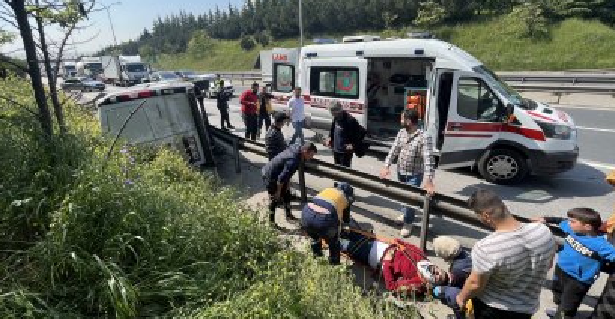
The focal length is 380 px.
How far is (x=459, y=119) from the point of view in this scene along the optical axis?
6.30 metres

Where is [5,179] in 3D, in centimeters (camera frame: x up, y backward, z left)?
(-15, -286, 228)

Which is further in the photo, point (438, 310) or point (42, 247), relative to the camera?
point (438, 310)

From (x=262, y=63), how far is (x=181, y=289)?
31.5ft

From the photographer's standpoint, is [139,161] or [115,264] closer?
[115,264]

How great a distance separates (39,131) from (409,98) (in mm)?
6837

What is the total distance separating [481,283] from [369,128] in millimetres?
6228

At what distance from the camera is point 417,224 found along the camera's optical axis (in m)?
4.96

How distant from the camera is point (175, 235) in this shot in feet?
9.84

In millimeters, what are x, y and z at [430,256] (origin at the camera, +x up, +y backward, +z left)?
(-1056, -4217, -1352)

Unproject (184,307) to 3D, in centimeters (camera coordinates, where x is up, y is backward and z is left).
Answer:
(-95, -251, 79)

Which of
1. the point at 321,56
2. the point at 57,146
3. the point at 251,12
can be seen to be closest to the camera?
the point at 57,146

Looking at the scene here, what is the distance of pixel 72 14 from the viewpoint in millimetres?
3342

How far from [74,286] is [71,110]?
6578 mm

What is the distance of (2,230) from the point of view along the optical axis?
2.64 meters

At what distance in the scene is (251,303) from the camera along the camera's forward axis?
2.49m

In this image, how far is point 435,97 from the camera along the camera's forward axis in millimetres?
6418

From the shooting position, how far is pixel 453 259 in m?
3.27

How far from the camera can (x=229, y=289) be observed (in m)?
2.71

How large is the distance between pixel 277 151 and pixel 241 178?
163cm

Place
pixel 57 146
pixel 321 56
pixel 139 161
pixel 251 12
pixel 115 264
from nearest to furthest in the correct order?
pixel 115 264 → pixel 57 146 → pixel 139 161 → pixel 321 56 → pixel 251 12

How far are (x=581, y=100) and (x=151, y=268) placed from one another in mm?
15337

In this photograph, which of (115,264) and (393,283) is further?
(393,283)
